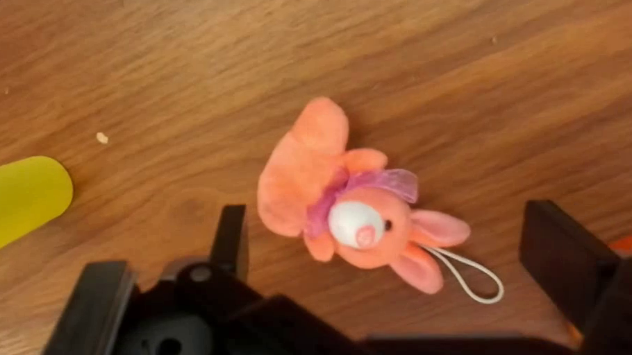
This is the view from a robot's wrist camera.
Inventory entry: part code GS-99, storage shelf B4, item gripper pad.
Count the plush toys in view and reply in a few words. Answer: One plush toy
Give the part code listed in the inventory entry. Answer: GS-99
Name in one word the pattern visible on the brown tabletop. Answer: Woodgrain
Kindly provide the distance between the spot at pixel x=516, y=321 and the pink doll at x=296, y=186. Measure in meters. Tell me briefly. Answer: Approximately 0.115 meters.
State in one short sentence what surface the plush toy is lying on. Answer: The plush toy is lying on a brown wooden surface.
Where along the depth axis is the pink doll at x=296, y=186, counting from the camera? Measure in meters. Tell me briefly. Answer: Its depth is about 0.192 meters.
The spot at pixel x=107, y=298 is how far from the camera? Measure in meters. Tell me briefly. Answer: 0.102 meters or so.
